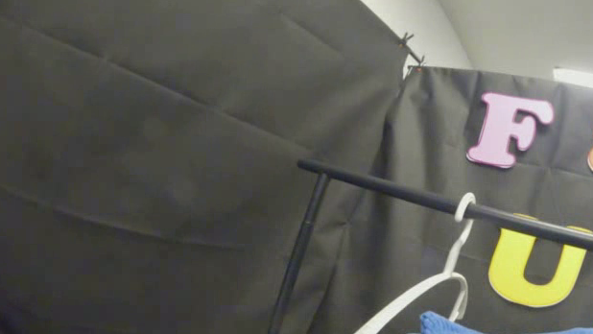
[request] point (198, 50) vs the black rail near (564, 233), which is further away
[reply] My answer is point (198, 50).
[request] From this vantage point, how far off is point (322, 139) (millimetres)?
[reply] 1011 millimetres, roughly.
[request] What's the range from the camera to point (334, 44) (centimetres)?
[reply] Its depth is about 104.9 centimetres.
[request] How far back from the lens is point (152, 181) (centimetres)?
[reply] The depth is 69.2 centimetres.
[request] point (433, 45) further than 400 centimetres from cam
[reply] no
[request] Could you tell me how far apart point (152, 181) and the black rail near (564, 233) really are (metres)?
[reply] My estimate is 0.777 metres.
